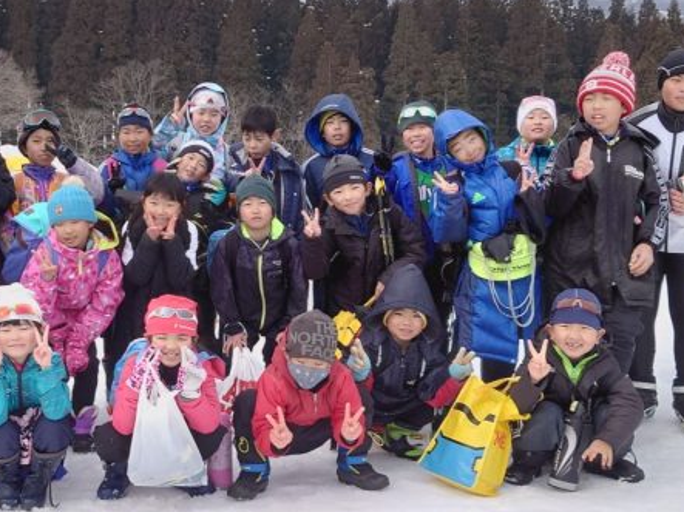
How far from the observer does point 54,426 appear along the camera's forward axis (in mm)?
4123

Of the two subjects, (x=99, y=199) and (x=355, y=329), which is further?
(x=99, y=199)

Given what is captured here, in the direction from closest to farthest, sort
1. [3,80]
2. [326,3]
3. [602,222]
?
[602,222]
[3,80]
[326,3]

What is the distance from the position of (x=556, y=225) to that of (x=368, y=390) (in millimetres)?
1569

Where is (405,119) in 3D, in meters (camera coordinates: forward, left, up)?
(5.76, -0.36, 0.82)

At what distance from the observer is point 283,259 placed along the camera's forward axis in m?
5.19

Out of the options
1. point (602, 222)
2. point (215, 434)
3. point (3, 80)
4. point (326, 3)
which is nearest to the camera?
point (215, 434)

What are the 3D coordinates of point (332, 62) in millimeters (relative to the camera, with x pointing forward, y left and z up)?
(52499, 611, 10649)

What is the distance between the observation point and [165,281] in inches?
199

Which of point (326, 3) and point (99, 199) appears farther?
point (326, 3)

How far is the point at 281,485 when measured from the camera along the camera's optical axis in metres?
4.53

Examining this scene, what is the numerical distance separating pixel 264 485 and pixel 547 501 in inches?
50.3

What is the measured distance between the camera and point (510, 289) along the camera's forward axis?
5.34 meters

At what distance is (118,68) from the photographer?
52.8 metres

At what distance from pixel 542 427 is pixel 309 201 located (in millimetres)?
2205

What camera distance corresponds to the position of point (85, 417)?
5042mm

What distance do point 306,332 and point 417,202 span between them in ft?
5.13

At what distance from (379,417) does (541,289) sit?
48.6 inches

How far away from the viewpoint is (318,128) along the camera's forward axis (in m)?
5.77

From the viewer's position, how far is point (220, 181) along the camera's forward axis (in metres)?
5.76

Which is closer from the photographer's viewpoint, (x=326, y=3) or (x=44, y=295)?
(x=44, y=295)

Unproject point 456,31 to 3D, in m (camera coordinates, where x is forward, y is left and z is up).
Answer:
(60.27, -6.89, 13.89)

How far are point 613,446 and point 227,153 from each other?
297cm
